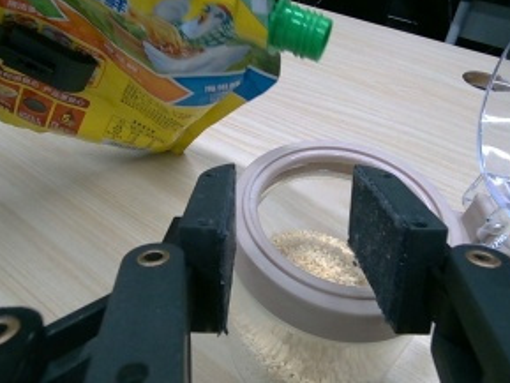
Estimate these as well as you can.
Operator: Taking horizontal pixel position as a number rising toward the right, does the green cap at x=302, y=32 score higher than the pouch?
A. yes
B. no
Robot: A
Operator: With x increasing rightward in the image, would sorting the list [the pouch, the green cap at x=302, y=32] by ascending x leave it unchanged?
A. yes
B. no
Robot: A
